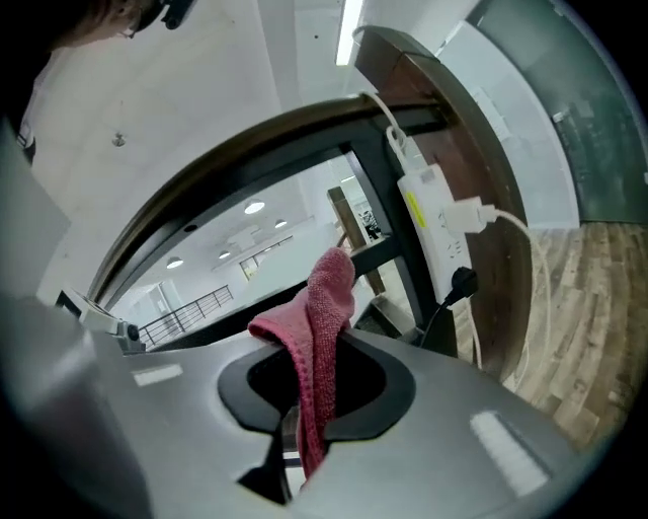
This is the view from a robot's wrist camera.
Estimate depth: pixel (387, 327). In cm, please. 113.9
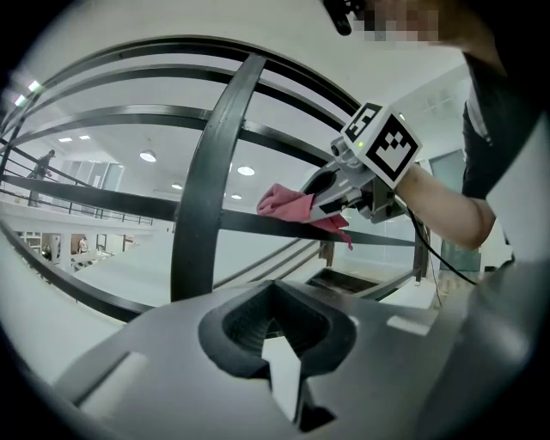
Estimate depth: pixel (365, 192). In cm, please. 15.3
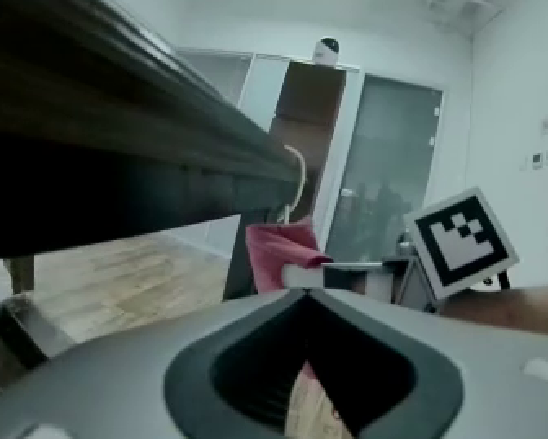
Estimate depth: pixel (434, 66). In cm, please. 178.6
